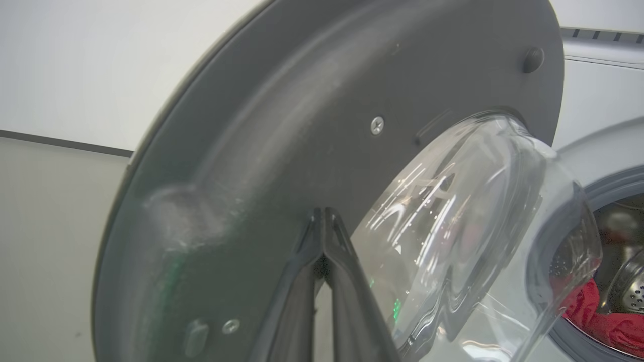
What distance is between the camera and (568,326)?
0.392 m
